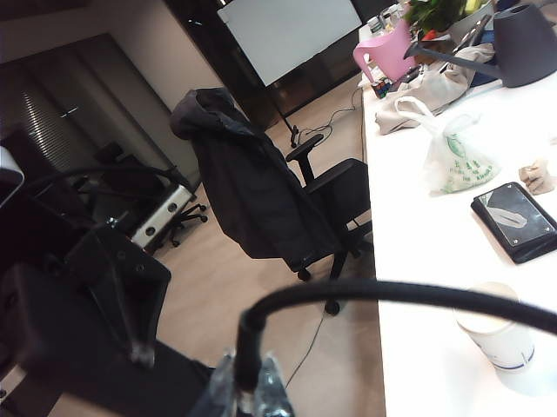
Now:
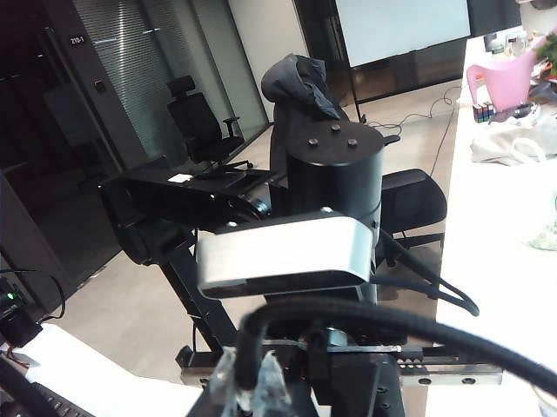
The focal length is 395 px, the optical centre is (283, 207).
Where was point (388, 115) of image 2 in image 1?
[316, 119]
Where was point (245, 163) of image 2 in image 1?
[198, 207]
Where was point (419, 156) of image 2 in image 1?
[354, 147]
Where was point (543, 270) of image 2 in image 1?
[458, 210]
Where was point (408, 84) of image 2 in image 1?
[325, 85]
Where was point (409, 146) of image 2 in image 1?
[343, 141]
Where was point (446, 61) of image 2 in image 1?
[350, 54]
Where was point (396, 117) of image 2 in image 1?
[324, 119]
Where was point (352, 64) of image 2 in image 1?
[266, 83]
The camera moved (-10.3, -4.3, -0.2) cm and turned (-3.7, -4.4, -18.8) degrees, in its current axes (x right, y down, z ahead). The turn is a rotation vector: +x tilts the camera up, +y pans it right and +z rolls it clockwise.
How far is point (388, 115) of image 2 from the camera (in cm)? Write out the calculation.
Match in image 1: (316, 119)
Lens distortion: small
With the camera's turn undone = (316, 119) rotated by (3.7, 4.4, 18.8) degrees = (379, 112)
Parallax in x = 379 - 388 = -9 px, too small to triangulate
Depth ≈ 460.7 cm
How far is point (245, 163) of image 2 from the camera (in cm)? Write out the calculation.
Match in image 1: (198, 207)
Lens distortion: small
With the camera's turn undone = (198, 207) rotated by (3.7, 4.4, 18.8) degrees = (237, 160)
Parallax in x = 237 - 245 = -8 px, too small to triangulate
Depth ≈ 476.2 cm
